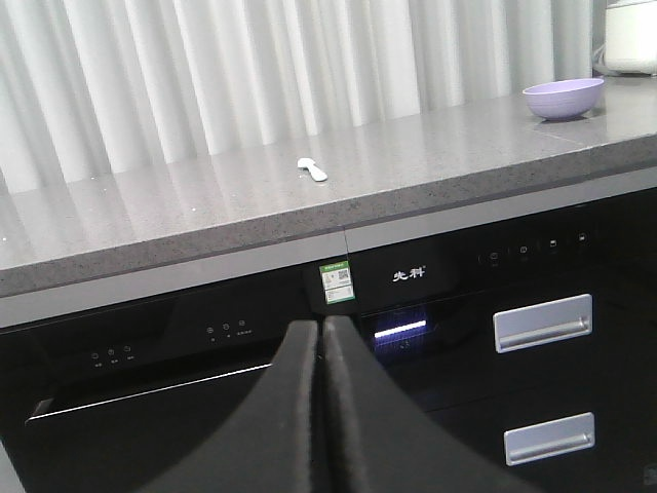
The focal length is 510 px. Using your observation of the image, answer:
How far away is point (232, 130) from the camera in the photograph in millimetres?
1376

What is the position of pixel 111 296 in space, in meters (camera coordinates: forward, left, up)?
(0.760, 0.303, -0.103)

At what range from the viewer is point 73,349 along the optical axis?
2.556ft

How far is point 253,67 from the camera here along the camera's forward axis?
128.9cm

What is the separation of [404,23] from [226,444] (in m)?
1.348

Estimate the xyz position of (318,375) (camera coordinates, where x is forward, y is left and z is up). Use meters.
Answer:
(0.107, -0.001, -0.031)

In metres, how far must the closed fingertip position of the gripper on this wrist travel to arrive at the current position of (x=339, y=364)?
0.026

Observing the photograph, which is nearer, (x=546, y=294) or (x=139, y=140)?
(x=546, y=294)

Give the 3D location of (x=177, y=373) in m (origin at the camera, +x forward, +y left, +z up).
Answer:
(0.811, 0.219, -0.232)

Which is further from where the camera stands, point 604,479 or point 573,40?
point 573,40

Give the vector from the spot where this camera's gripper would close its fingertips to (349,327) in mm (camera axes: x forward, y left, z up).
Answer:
(-11, -7, 8)

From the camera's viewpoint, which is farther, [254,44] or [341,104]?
[341,104]

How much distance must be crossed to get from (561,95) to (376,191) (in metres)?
0.413

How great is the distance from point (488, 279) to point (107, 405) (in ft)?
2.056

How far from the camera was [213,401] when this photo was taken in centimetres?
82.4

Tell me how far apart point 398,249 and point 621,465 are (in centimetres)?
64.6

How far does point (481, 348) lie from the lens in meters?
0.860

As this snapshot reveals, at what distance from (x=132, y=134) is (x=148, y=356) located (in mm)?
753

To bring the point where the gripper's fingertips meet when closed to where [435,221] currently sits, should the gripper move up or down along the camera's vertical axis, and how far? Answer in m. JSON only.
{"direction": "up", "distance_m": 0.038}

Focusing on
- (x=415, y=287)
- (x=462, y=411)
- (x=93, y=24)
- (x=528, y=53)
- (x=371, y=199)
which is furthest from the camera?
(x=528, y=53)

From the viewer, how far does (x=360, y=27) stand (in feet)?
4.280

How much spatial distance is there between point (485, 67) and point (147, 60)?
2.862 feet

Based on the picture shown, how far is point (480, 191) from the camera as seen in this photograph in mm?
753

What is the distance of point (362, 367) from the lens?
0.305 feet

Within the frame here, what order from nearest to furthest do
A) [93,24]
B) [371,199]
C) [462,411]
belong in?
[371,199]
[462,411]
[93,24]

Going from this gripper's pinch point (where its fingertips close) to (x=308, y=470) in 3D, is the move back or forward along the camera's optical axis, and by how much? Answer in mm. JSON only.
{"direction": "back", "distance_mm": 57}

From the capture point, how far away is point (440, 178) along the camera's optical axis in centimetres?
74.8
